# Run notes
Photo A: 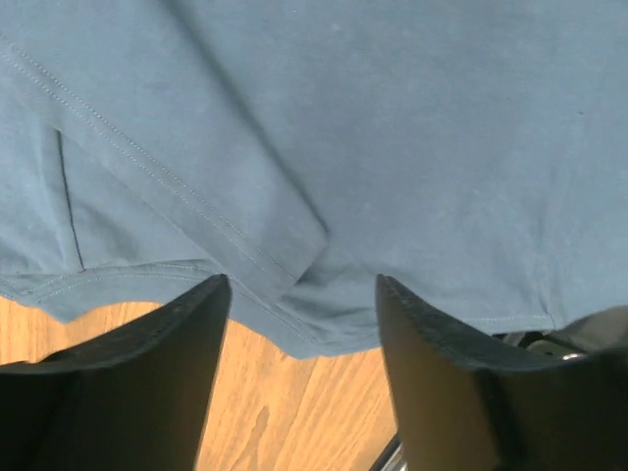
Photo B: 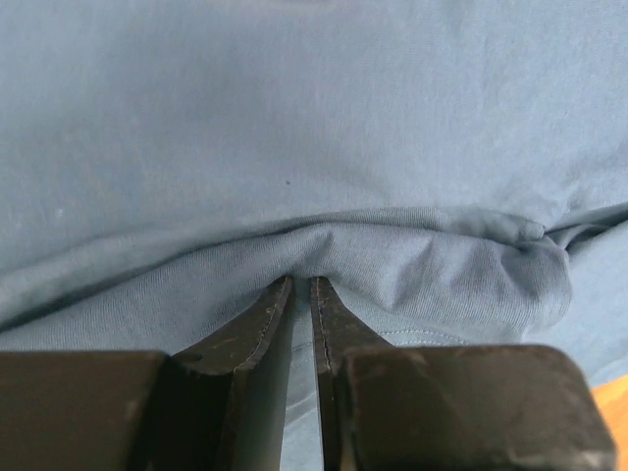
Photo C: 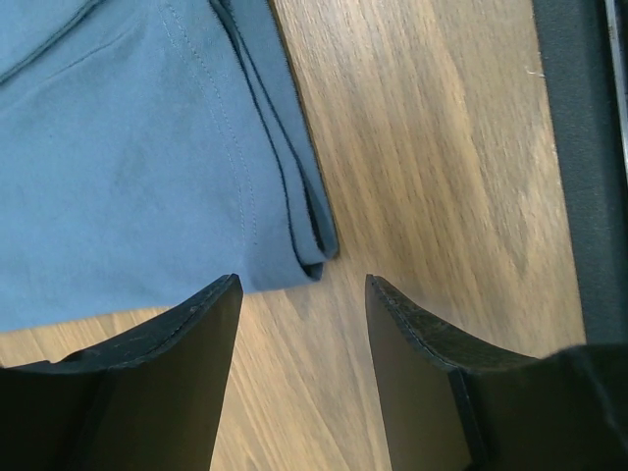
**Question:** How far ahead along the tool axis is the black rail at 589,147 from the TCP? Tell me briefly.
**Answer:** That'd be 17 millimetres.

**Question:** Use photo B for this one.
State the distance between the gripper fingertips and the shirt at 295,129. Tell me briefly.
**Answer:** Something like 57 millimetres.

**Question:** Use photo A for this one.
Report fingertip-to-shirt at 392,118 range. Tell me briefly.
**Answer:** It's 96 millimetres.

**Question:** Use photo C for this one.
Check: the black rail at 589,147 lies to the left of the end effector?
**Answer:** No

